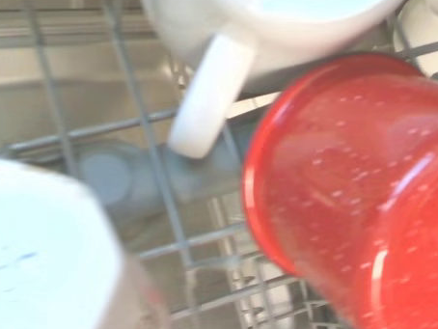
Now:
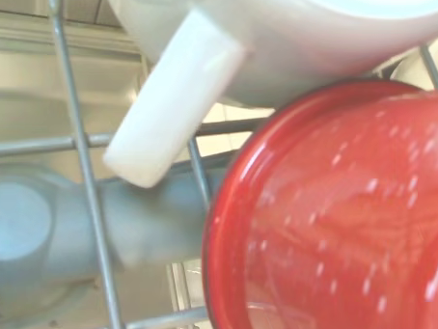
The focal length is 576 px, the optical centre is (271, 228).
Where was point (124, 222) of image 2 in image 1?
[179, 172]
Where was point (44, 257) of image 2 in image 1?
[129, 199]
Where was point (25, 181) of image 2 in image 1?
[110, 151]
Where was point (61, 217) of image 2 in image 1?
[137, 173]
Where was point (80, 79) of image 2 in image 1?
[120, 61]
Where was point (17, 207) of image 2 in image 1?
[108, 169]
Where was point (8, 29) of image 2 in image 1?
[56, 25]
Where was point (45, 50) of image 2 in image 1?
[89, 40]
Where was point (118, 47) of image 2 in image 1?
[149, 28]
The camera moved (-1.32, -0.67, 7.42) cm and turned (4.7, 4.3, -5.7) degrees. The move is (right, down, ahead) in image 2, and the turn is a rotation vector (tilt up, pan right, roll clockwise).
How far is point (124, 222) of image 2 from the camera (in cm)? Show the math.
In image 1: (179, 172)
Lens distortion: small
Without the rotation = (179, 172) rotated by (-4.7, -4.3, 5.7) degrees = (138, 208)
Parallax in x = 138 - 124 = 14 px
Pixels from centre = 138 - 271 = -133 px
Depth = (focal length * move right - pixels from centre * move ahead) / parallax = (576 * (-1.32) - (-133) * 7.42) / 14 = (-760.32 - (-986.86)) / 14 = 226.54 / 14 = 16.2 cm
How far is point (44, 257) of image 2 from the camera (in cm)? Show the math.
In image 1: (129, 199)
Lens distortion: small
Without the rotation = (129, 199) rotated by (-4.7, -4.3, 5.7) degrees = (84, 230)
Parallax in x = 84 - 44 = 40 px
Pixels from centre = 84 - 271 = -187 px
Depth = (focal length * move right - pixels from centre * move ahead) / parallax = (576 * (-1.32) - (-187) * 7.42) / 40 = (-760.32 - (-1387.54)) / 40 = 627.22 / 40 = 15.7 cm
